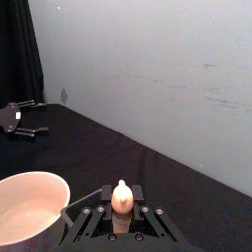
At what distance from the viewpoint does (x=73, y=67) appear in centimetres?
73.7

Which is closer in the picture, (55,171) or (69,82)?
(55,171)

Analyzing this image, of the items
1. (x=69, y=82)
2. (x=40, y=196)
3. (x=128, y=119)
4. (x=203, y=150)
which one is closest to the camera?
(x=40, y=196)

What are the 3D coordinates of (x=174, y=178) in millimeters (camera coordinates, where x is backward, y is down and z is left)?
(-425, 106, -98)

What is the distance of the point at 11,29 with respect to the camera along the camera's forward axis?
869mm

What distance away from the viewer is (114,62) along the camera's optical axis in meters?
0.565

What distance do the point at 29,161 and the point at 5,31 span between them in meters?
0.689

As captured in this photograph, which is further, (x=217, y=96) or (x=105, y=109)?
(x=105, y=109)

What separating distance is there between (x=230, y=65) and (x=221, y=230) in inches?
10.39

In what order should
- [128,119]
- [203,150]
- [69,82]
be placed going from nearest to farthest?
[203,150], [128,119], [69,82]

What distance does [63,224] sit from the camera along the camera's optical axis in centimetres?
26.9

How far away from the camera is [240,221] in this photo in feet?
1.085

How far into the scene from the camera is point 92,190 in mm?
396

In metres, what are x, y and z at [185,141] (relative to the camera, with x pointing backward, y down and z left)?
(-0.471, 0.035, -0.131)

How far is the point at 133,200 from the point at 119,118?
1.585 ft

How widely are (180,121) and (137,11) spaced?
262 mm

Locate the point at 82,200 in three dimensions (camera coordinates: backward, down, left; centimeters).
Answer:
(-20.5, 7.5, 4.4)

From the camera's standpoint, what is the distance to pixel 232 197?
374 millimetres

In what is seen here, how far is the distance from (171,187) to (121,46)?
36.1 cm

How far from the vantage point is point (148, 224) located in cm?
12.7

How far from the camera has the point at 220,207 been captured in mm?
355

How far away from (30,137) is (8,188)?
0.099 m

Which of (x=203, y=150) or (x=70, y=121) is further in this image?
(x=70, y=121)
